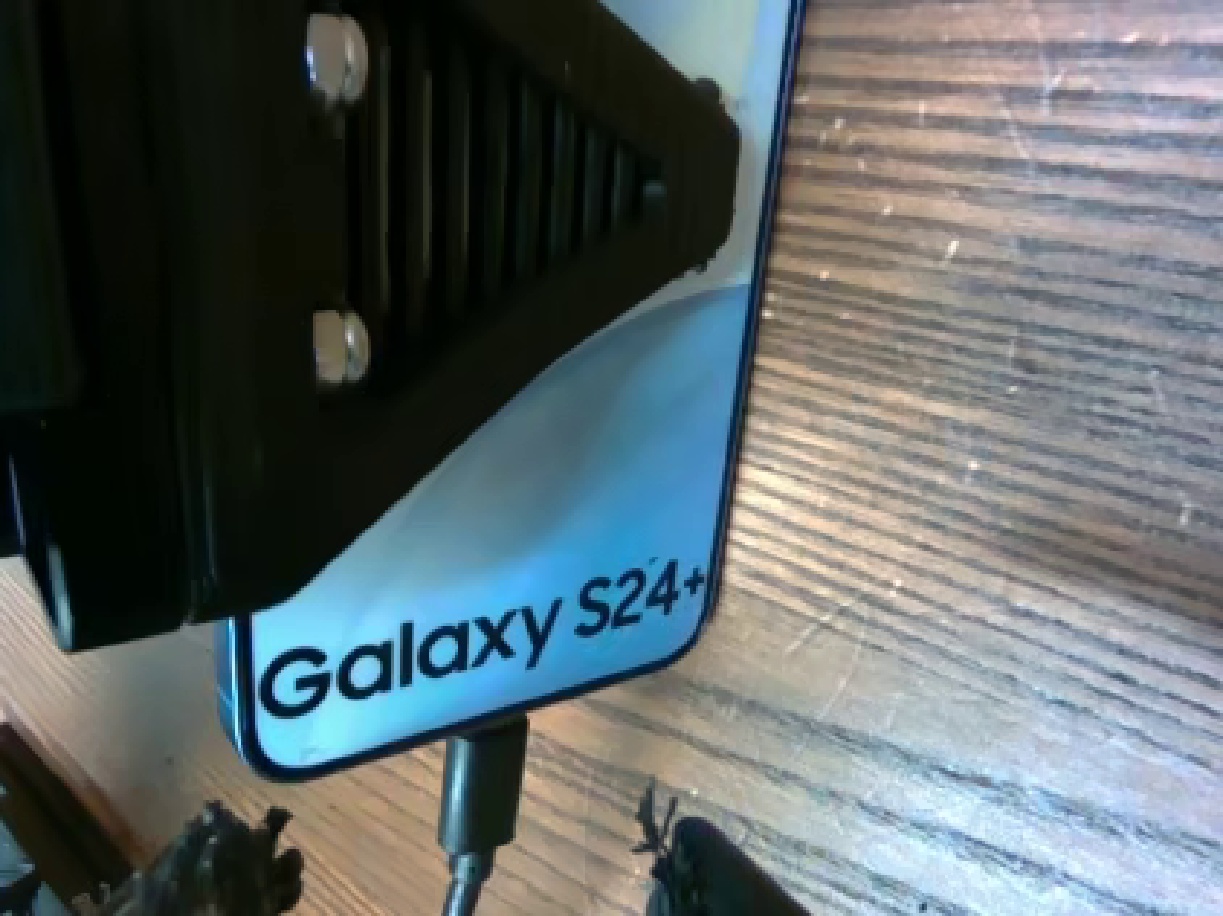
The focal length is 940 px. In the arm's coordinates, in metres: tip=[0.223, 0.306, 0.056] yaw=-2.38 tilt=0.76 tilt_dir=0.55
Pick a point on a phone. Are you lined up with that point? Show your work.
Phone: at (523, 589)
Where the gripper would land if lowered vertically: (777, 659)
Error right in the picture ≈ -0.020 m
Error up in the picture ≈ 0.015 m
Picture right, in the arm's axes = (cos(yaw), sin(yaw)) = (cos(-2.38), sin(-2.38)) = (-0.724, -0.690)
Picture up, in the arm's axes = (-sin(yaw), cos(yaw)) = (0.690, -0.724)
Move = error right × picture right + error up × picture up = -0.020 × (-0.724, -0.690) + 0.015 × (0.690, -0.724) = (0.025, 0.003) m
New position = tip + move = (0.223, 0.306) + (0.025, 0.003) = (0.248, 0.309) m
Distance to move = √(0.025² + 0.003²) = 0.025 m
Lined up (within 0.02 m)? 0.025 ≥ 0.02, so no
